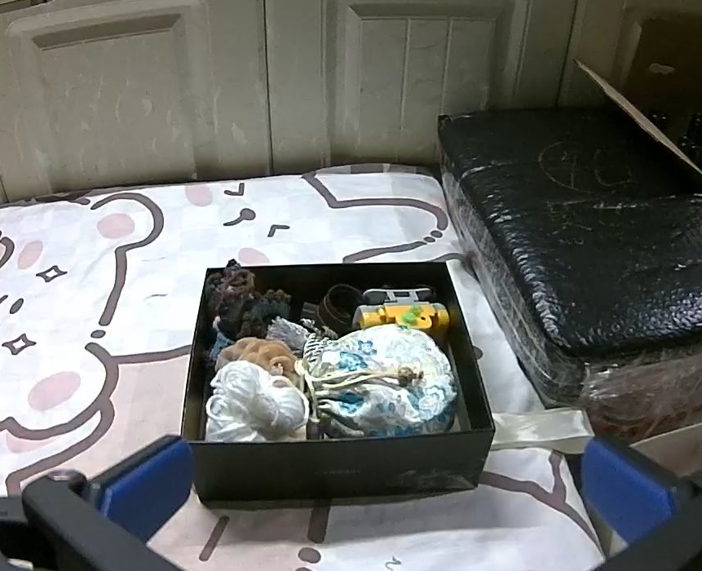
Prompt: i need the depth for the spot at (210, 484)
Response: 37.8cm

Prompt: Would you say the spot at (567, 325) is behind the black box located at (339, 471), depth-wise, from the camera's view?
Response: Yes

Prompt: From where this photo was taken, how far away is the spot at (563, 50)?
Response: 64.7cm

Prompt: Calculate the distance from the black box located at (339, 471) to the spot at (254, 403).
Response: 7.0cm

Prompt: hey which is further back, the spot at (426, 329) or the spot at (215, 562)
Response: The spot at (426, 329)

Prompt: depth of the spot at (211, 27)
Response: 58.7cm

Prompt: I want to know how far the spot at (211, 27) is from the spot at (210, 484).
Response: 45.5cm

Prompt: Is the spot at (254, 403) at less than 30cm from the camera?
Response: No

